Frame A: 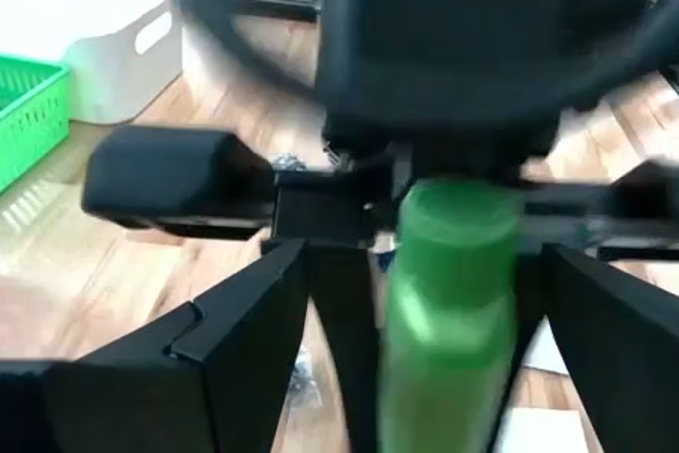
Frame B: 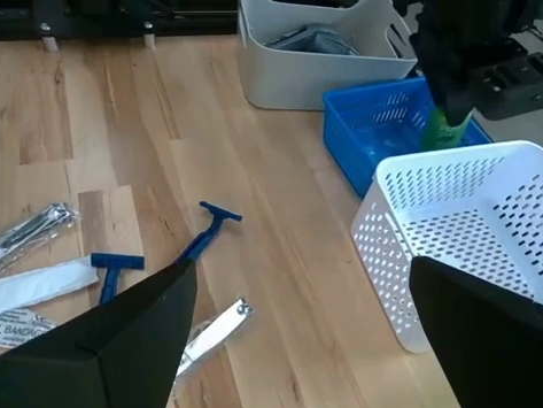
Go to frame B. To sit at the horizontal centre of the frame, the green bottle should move left.
